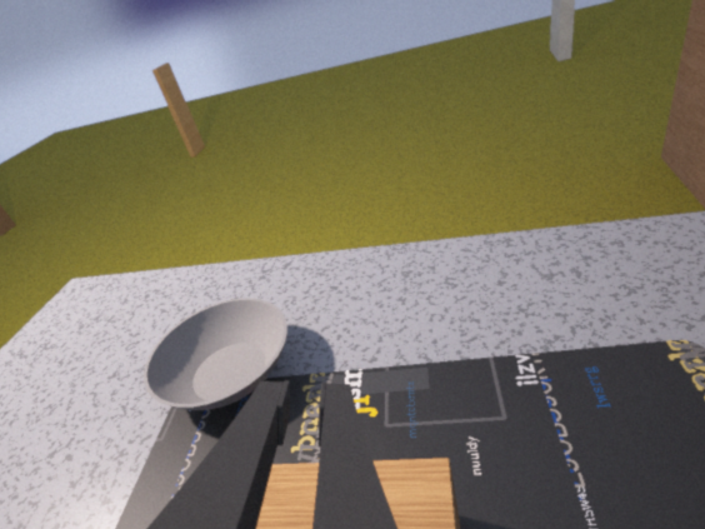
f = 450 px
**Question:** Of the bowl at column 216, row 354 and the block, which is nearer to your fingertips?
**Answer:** block

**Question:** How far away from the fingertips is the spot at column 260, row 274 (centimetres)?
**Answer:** 41.5

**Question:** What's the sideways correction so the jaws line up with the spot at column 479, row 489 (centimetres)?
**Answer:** right 9.4

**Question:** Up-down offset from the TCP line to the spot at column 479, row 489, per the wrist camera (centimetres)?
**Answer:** down 11.8

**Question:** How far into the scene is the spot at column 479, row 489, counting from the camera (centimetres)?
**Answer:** 27.4

